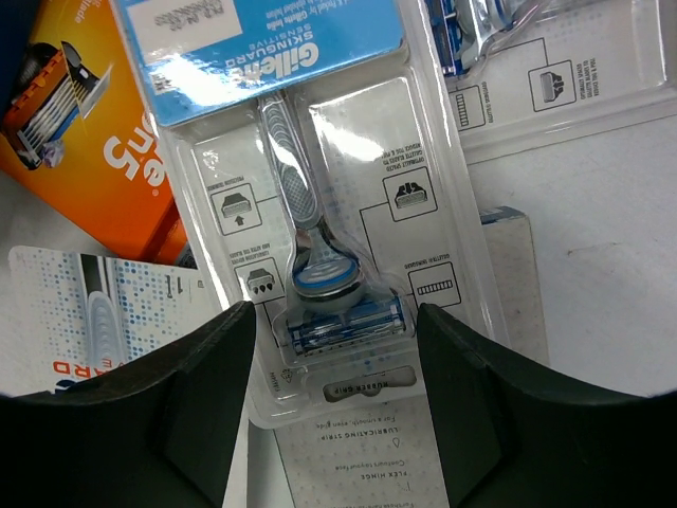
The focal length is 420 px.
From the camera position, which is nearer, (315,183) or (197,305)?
(315,183)

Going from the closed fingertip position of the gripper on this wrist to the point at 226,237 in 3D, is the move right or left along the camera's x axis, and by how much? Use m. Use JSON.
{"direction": "left", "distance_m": 0.037}

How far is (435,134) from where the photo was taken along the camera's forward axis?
0.14 m

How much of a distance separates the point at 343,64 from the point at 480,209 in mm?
88

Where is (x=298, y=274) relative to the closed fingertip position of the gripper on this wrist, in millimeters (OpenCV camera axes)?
(-10, -11, -7)

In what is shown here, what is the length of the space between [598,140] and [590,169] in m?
0.01

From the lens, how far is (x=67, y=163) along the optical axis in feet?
0.56

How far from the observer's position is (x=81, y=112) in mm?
167

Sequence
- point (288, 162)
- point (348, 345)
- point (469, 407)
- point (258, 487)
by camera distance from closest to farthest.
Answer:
point (469, 407) → point (288, 162) → point (348, 345) → point (258, 487)

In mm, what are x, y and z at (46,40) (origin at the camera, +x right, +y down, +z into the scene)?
(-114, -83, 161)

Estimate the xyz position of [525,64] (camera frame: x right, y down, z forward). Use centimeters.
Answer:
(7.4, -7.4, 16.1)

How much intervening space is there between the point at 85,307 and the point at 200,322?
0.05m

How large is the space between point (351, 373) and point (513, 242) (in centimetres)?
7.6

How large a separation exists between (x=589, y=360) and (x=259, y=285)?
0.15 metres

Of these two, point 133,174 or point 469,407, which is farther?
point 133,174

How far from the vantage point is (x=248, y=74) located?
125 millimetres

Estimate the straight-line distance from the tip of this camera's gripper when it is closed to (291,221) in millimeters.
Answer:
33

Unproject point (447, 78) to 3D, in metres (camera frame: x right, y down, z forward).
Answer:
(0.044, -0.068, 0.162)

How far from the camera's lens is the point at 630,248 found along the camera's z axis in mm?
171

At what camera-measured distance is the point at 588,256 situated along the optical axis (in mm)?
174

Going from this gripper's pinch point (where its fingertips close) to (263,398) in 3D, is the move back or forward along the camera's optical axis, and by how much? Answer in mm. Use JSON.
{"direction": "forward", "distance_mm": 20}

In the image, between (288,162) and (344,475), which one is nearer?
(288,162)

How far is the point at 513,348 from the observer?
5.95 inches

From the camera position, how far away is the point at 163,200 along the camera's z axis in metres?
0.17

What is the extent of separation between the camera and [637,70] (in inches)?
6.17

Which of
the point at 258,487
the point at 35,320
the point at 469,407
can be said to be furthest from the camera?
the point at 258,487

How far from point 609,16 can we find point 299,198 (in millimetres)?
136
